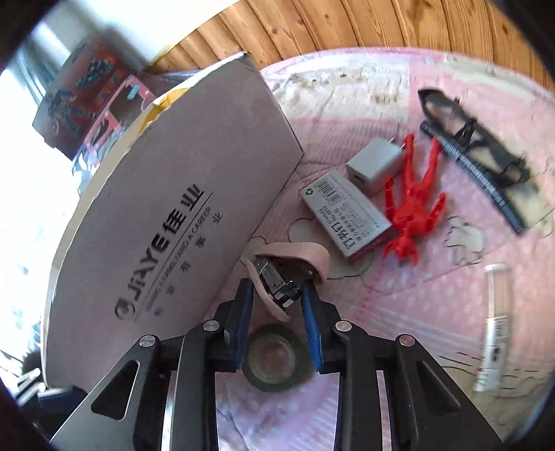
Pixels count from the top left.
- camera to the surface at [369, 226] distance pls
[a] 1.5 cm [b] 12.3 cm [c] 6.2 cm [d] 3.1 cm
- b
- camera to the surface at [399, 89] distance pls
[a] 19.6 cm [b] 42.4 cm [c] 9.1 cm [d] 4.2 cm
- a
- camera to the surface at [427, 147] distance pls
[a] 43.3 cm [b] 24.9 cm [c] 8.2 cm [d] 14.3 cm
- d
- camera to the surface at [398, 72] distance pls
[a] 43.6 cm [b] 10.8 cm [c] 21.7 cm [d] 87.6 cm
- c
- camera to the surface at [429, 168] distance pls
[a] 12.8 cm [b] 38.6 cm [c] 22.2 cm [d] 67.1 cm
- a
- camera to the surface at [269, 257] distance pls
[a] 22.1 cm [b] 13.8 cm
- b
